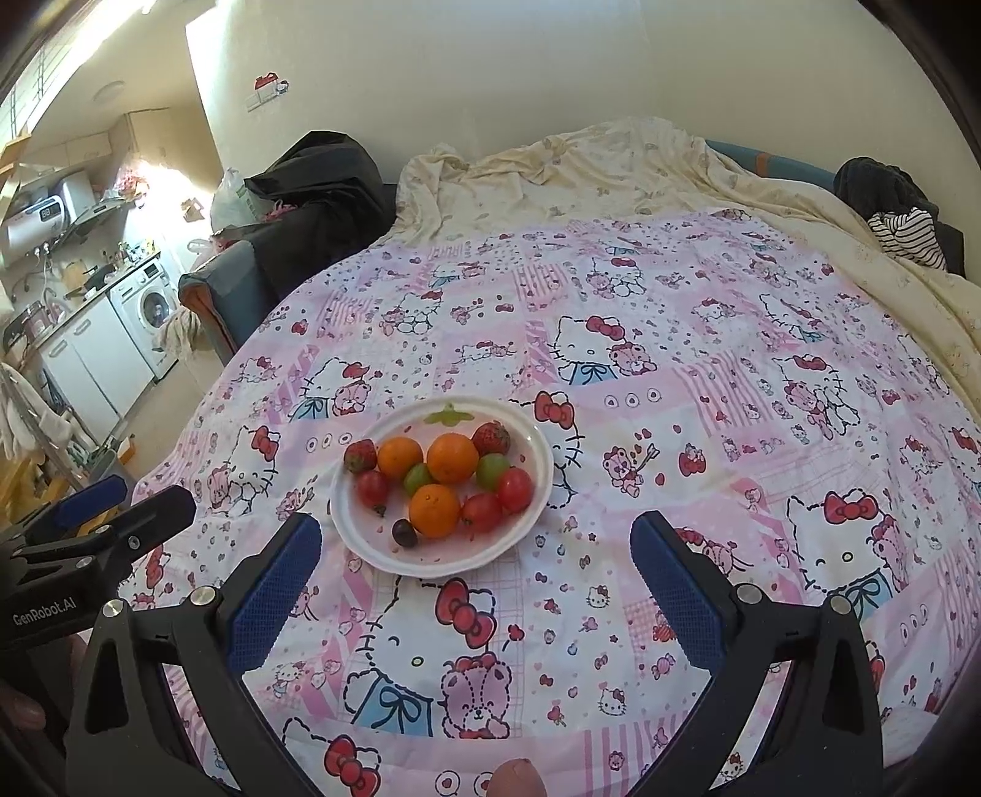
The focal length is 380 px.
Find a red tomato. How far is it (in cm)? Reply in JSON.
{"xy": [515, 488], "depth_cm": 29.2}
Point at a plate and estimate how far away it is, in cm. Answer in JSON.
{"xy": [366, 532], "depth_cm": 30.3}
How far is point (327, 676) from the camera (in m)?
0.193
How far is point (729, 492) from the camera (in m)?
0.249
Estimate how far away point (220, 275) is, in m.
0.515
